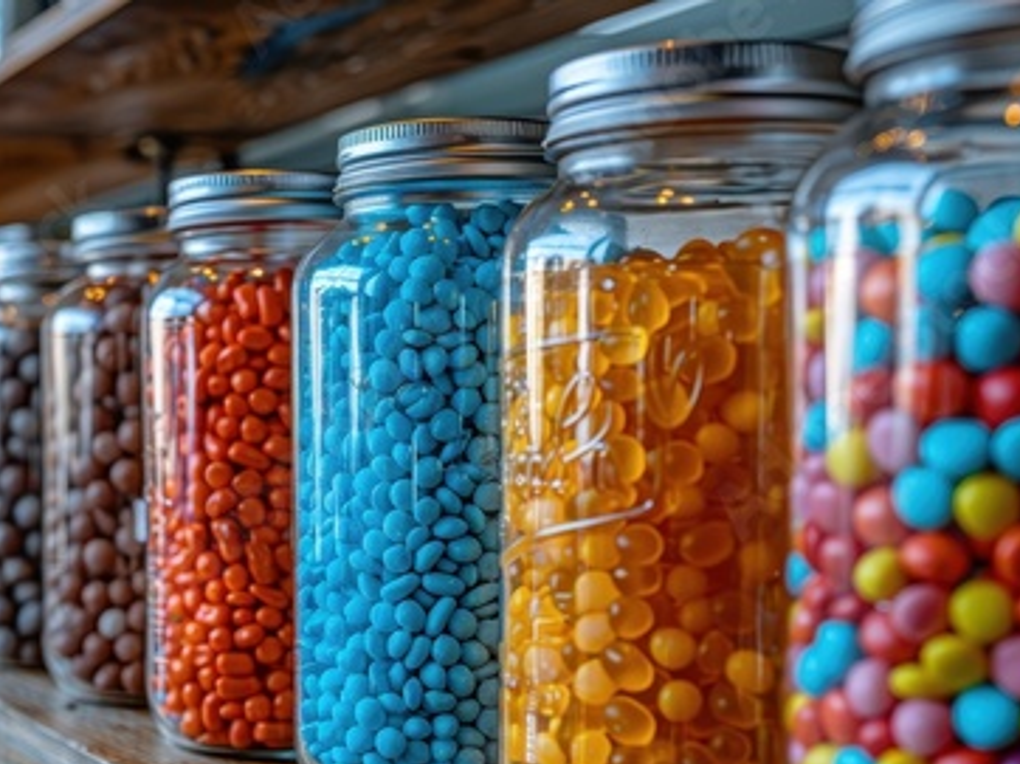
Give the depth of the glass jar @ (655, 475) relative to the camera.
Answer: Approximately 759 mm.
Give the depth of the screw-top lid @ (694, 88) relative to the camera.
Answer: Approximately 751 mm.
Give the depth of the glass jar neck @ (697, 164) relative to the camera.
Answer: Approximately 771 mm.
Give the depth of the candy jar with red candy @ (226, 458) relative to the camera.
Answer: Approximately 1000 mm.
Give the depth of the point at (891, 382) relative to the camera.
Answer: Approximately 662 mm.
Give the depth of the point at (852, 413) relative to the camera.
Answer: Approximately 673 mm.
